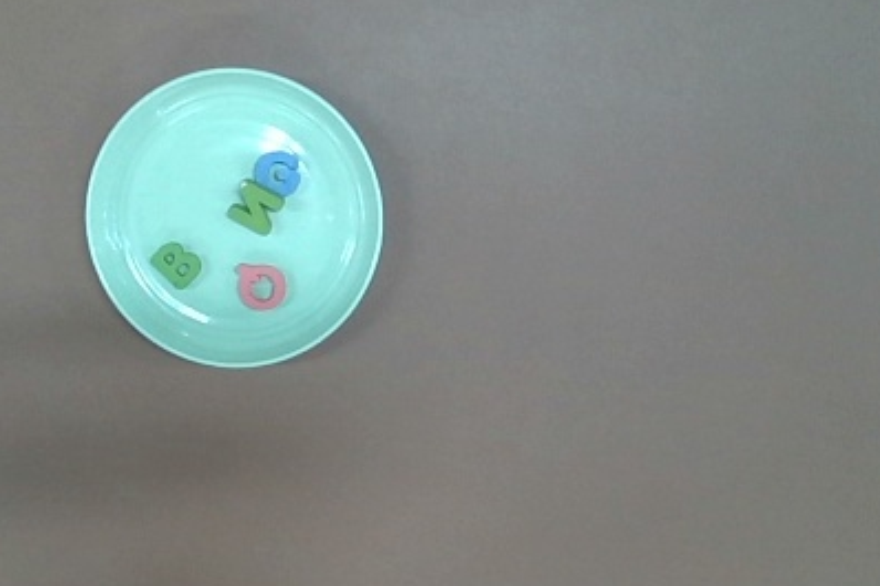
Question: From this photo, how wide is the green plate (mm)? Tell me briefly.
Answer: Around 197 mm across.

